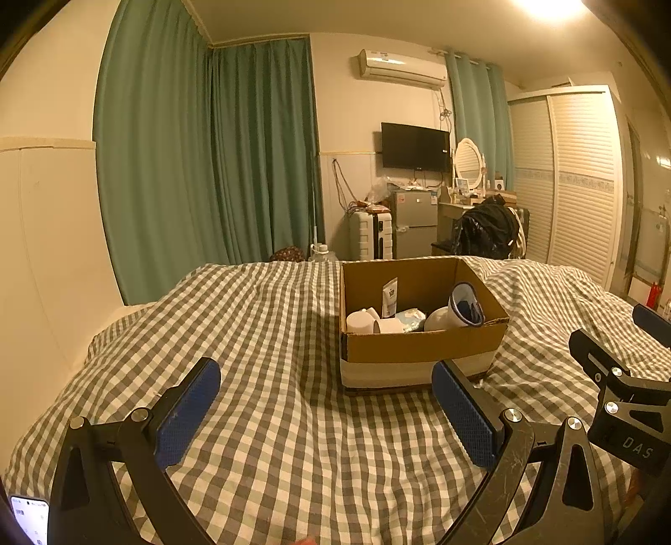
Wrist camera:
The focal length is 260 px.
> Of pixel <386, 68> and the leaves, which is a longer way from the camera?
No leaves in view, so I can't say.
> Point to a brown cardboard box, then give the depth in metres.
<424, 346>, 0.27 metres
> The small fridge and pixel <146, 212>: which is further from the camera?
the small fridge
